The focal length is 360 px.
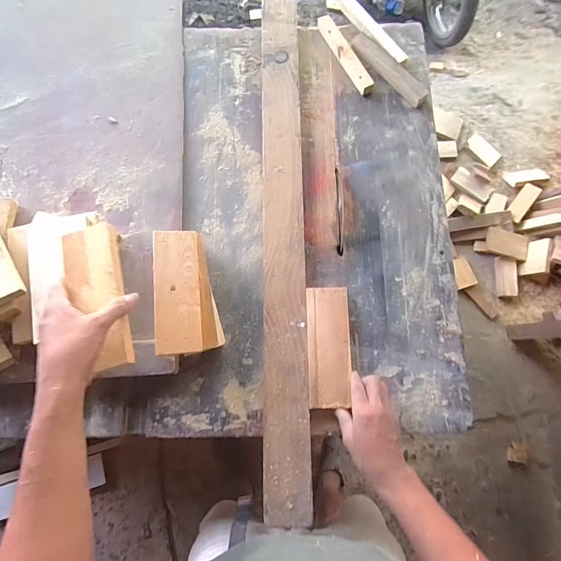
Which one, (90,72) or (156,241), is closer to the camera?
(156,241)

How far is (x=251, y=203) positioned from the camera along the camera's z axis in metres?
0.680

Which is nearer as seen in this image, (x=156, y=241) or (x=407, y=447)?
(x=156, y=241)

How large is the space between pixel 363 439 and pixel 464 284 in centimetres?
121.5

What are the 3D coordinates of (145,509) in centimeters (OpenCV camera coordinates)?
(-50.8, 86.3, 139.7)

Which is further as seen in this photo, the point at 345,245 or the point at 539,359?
the point at 539,359

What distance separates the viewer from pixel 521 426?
1433 millimetres

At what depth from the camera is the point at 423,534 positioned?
17.63 inches

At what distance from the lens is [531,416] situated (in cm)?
143.3

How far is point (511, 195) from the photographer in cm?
160.7

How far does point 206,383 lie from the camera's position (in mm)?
611

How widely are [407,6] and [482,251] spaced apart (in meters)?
1.749

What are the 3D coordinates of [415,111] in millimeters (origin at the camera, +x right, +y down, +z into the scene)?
(271, -340, 721)

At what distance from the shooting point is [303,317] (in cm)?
61.0

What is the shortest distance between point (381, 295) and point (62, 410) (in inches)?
19.18

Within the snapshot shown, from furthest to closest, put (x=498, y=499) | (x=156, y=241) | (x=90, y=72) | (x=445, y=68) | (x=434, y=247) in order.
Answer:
(x=445, y=68) → (x=498, y=499) → (x=90, y=72) → (x=434, y=247) → (x=156, y=241)

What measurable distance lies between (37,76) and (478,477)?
1808 millimetres

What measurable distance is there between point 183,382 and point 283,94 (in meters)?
0.567

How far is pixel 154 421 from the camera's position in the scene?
0.599 m

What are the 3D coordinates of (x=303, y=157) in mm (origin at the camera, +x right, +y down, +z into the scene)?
(44, -238, 697)

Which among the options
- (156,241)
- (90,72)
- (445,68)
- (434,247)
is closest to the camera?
(156,241)

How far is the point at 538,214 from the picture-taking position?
155.7 cm

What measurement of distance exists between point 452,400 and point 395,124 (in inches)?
20.54
